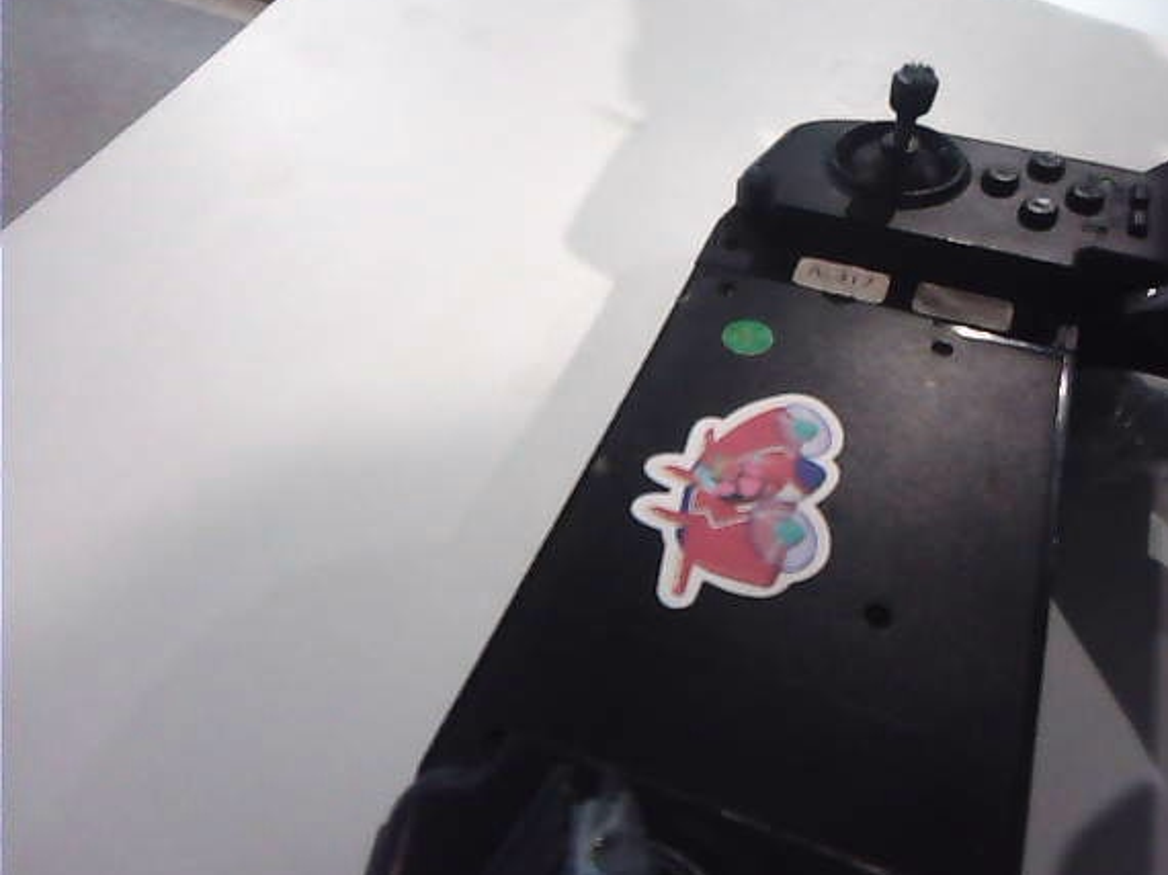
Question: What's the grasp width for the pinkish-red sticker at pixel (742, 501)?
Answer: Approximately 3.4 cm

Question: camera to the remote control at pixel (818, 615) distance pls
Answer: Approximately 14.7 cm

